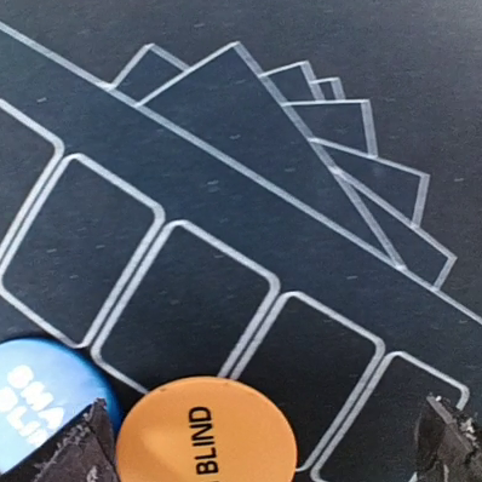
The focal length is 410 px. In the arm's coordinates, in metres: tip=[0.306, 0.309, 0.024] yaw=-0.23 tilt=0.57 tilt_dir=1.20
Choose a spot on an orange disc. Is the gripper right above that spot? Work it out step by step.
Orange disc: at (204, 440)
Spot straight below the gripper: (267, 424)
Gap right in the picture ~ -0.017 m
Gap up in the picture ~ -0.004 m
Picture right, in the arm's axes = (cos(yaw), sin(yaw)) = (cos(-0.23), sin(-0.23)) = (0.974, -0.228)
Picture up, in the arm's axes = (-sin(yaw), cos(yaw)) = (0.228, 0.974)
Move = gap right * picture right + gap up * picture up = -0.017 * (0.974, -0.228) + (-0.004) * (0.228, 0.974) = (-0.017, 0.000) m
Target = tip + move = (0.306, 0.309) + (-0.017, 0.000) = (0.289, 0.309) m
Length of the move = sqrt((-0.017)**2 + 0.000**2) = 0.017 m
Lined up (within 0.02 m)? 0.017 < 0.02, so yes
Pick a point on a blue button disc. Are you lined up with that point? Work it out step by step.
Blue button disc: at (29, 385)
Spot straight below the gripper: (267, 424)
Gap right in the picture ~ -0.066 m
Gap up in the picture ~ 0.007 m
Picture right, in the arm's axes = (cos(yaw), sin(yaw)) = (cos(-0.23), sin(-0.23)) = (0.974, -0.228)
Picture up, in the arm's axes = (-sin(yaw), cos(yaw)) = (0.228, 0.974)
Move = gap right * picture right + gap up * picture up = -0.066 * (0.974, -0.228) + 0.007 * (0.228, 0.974) = (-0.063, 0.022) m
Target = tip + move = (0.306, 0.309) + (-0.063, 0.022) = (0.243, 0.331) m
Length of the move = sqrt((-0.063)**2 + 0.022**2) = 0.067 m
Lined up (within 0.02 m)? 0.067 >= 0.02, so no
